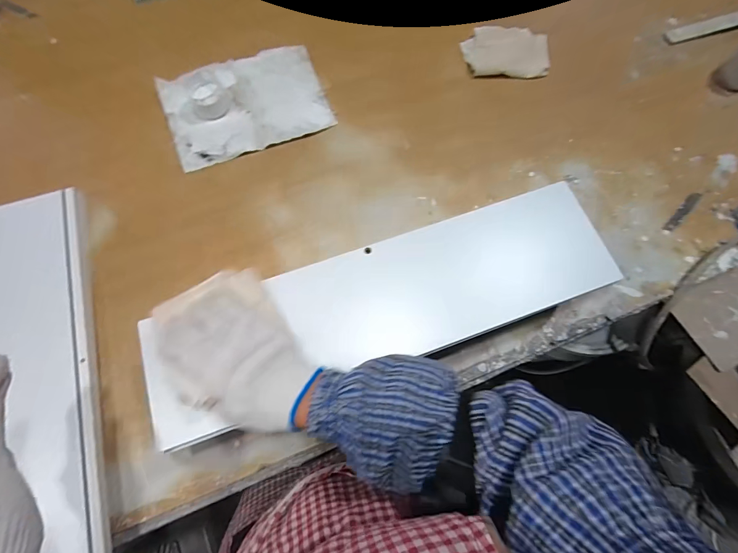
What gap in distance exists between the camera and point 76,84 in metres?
0.616

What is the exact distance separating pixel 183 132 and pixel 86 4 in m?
0.365

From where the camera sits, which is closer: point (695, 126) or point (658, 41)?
point (695, 126)

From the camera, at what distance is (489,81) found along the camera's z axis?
2.093 feet

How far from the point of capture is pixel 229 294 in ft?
1.285

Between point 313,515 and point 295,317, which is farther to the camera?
point 295,317

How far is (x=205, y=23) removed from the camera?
667 millimetres

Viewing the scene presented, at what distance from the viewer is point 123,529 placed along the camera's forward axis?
43.0 cm

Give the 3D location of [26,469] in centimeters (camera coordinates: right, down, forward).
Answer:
(-42.2, 23.8, 42.6)

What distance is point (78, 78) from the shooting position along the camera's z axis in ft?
2.030

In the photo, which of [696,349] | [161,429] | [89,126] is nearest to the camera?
[161,429]

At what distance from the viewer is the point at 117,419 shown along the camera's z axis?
1.536 ft

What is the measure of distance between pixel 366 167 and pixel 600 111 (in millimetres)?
443

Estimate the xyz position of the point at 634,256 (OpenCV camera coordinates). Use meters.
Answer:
(0.418, -0.032, 0.544)

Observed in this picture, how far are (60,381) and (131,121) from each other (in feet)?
1.428

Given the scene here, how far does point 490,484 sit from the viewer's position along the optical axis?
247 mm

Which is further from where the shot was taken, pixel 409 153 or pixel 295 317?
pixel 409 153

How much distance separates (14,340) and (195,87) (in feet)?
1.535

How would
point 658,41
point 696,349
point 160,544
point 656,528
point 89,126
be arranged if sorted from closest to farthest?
point 656,528, point 696,349, point 89,126, point 658,41, point 160,544

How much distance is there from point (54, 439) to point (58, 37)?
2.340 ft

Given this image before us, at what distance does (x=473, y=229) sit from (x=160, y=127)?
559 millimetres

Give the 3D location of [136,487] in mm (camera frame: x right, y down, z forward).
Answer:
(-297, 269, 441)

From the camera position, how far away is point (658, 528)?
0.593 ft
